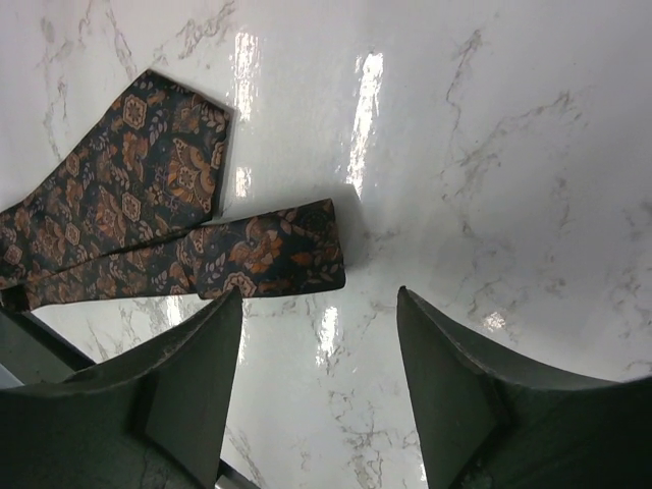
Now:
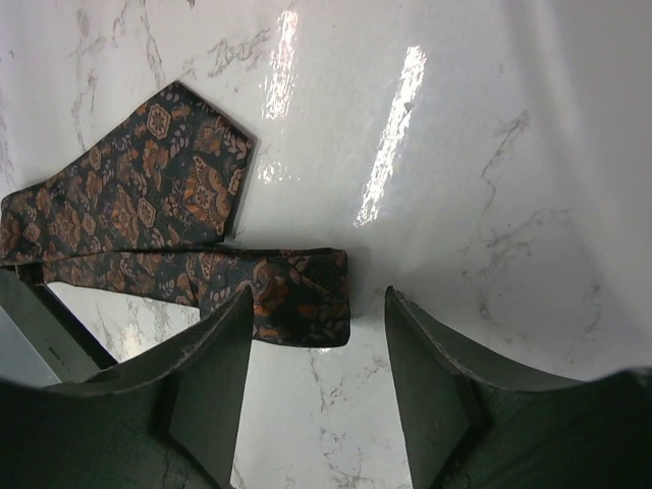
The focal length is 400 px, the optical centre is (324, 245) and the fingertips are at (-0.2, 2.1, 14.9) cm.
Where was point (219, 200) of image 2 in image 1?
[203, 177]
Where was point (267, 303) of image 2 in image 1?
[263, 258]
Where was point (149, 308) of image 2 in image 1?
[143, 310]
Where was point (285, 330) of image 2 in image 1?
[283, 281]
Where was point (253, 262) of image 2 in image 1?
[244, 222]
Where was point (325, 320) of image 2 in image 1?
[320, 264]
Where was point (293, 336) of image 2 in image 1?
[291, 285]
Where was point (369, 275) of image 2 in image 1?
[356, 221]
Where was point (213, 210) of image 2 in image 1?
[198, 188]
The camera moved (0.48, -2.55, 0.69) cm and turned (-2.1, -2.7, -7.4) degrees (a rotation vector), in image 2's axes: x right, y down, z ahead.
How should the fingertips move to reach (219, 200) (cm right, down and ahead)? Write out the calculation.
Match in image 1: (203, 177)
Lens distortion: small
Corrected for the turn = (203, 177) rotated by (2.1, 2.7, 7.4) degrees = (233, 149)
Disparity in y = 149 - 200 = -51 px
Pixels from centre = 149 - 245 = -96 px
Depth = (focal length * move down - pixels from centre * move ahead) / disparity = (400 * (-2.55) - (-96) * 0.69) / (-51) = (-1020 - (-66.24)) / (-51) = -953.76 / (-51) = 18.7 cm
Right of the camera = (x - centre x) * depth / focal length = (219 - 324) * 18.7 / 400 = -4.9 cm
Down from the camera = (y - centre y) * depth / focal length = (200 - 245) * 18.7 / 400 = -2.1 cm
Offset = (right, down, depth) - fingertips = (-4.9, -2.1, 18.7) - (-0.2, 2.1, 14.9) = (-4.7, -4.2, 3.8) cm
Between the fingers? no
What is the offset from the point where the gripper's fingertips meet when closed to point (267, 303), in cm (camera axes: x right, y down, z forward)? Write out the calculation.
Match in image 1: (263, 258)
Lens distortion: small
Corrected for the turn = (263, 258) rotated by (2.1, 2.7, 7.4) degrees = (282, 237)
Disparity in y = 237 - 303 = -66 px
Pixels from centre = 237 - 245 = -8 px
Depth = (focal length * move down - pixels from centre * move ahead) / disparity = (400 * (-2.55) - (-8) * 0.69) / (-66) = (-1020 - (-5.52)) / (-66) = -1014.48 / (-66) = 15.4 cm
Right of the camera = (x - centre x) * depth / focal length = (267 - 324) * 15.4 / 400 = -2.2 cm
Down from the camera = (y - centre y) * depth / focal length = (303 - 245) * 15.4 / 400 = 2.2 cm
Offset = (right, down, depth) - fingertips = (-2.2, 2.2, 15.4) - (-0.2, 2.1, 14.9) = (-2.0, 0.1, 0.5) cm
Between the fingers? yes
